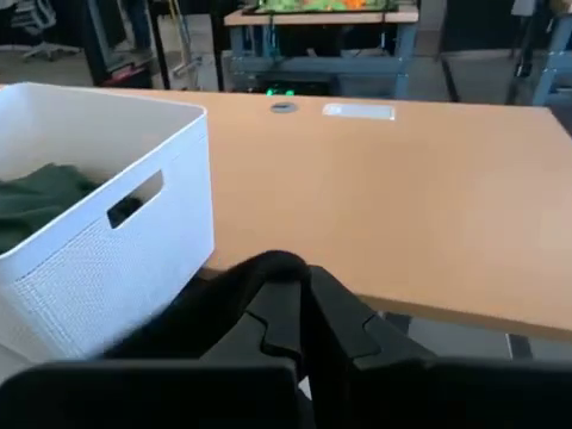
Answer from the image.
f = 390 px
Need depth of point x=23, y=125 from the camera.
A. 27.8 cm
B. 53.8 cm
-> B
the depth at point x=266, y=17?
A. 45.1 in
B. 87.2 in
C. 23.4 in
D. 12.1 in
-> B
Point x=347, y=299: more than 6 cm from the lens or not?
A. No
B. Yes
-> B
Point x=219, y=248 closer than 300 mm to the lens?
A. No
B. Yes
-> A
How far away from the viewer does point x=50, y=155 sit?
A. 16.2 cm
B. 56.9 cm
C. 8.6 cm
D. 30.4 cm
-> B
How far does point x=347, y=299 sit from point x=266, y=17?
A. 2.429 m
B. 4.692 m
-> A
